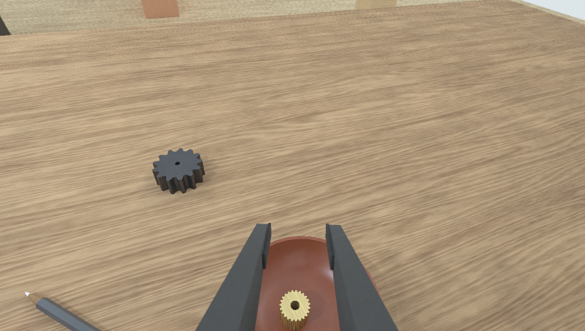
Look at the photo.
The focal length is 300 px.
In the approach direction, what's the distance between the fingertips and the gear at (292,316)? A rough figure will do.
About 49 millimeters.
For alignment with the surface at (448,242), is a rightward move of the end effector required? Write 1 for yes and 0 for no.
1
The gear at (179,171) sits on which side of the fingers, left or right?
Left.
Shift needed to aim at the bowl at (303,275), excluding any forward motion? A rough figure will do.
Right 4 millimeters, down 101 millimeters.
